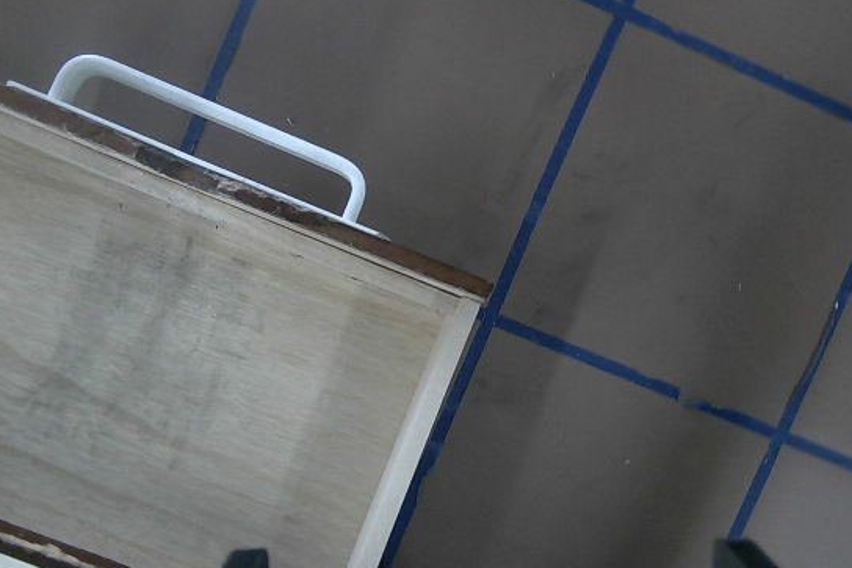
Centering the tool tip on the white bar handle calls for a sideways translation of 19.3 centimetres left.
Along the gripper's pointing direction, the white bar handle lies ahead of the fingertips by 22.4 centimetres.
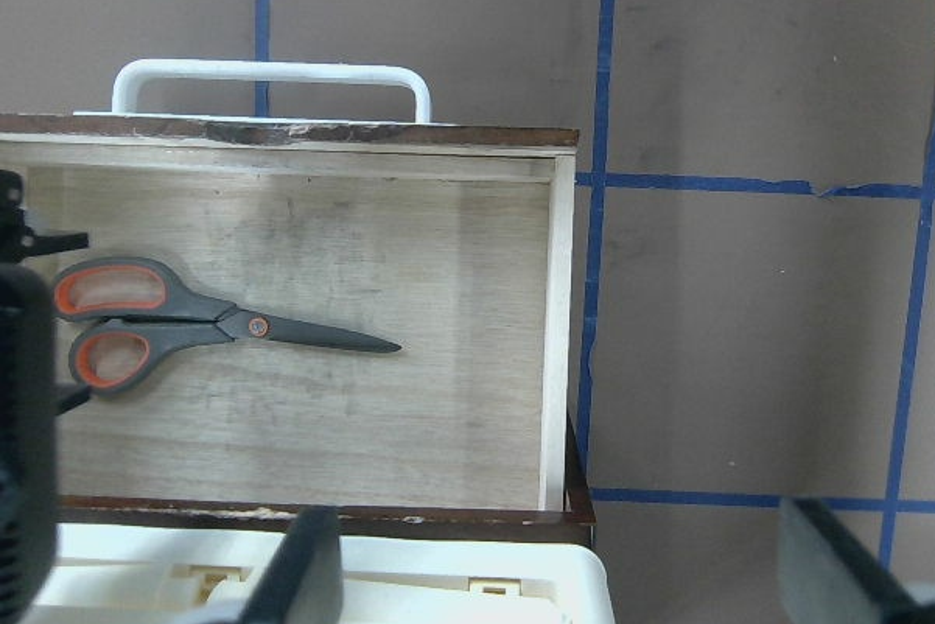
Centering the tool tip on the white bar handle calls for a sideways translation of 20.2 centimetres left.
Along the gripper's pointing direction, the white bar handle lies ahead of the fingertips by 23.1 centimetres.
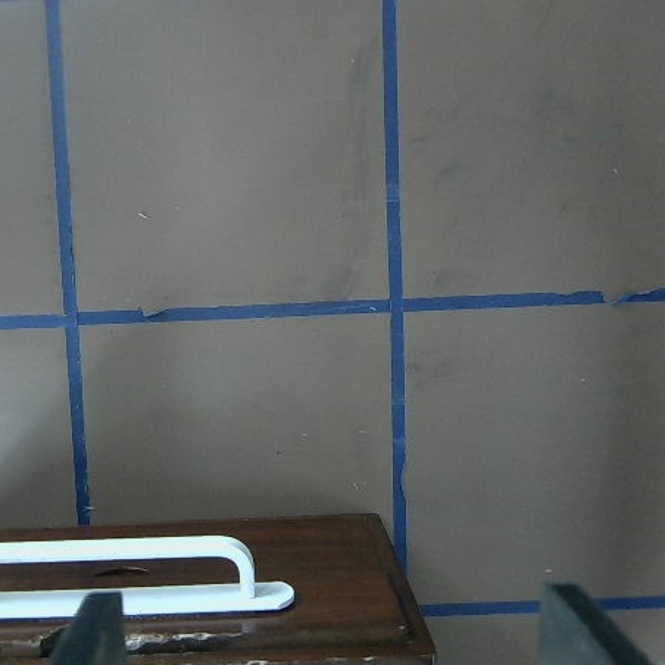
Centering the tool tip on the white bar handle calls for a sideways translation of 6.6 centimetres left.
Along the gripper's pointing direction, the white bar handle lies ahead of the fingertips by 20.6 centimetres.
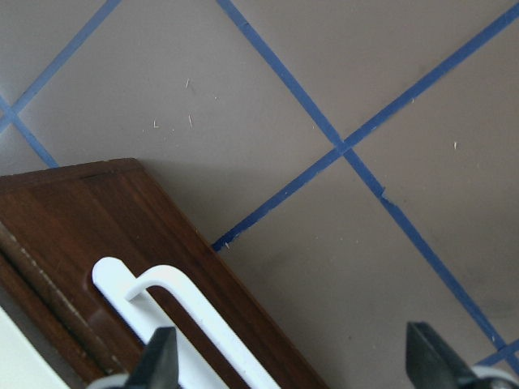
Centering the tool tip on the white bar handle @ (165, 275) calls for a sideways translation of 6.5 centimetres left.
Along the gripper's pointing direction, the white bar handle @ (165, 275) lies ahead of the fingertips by 4.9 centimetres.
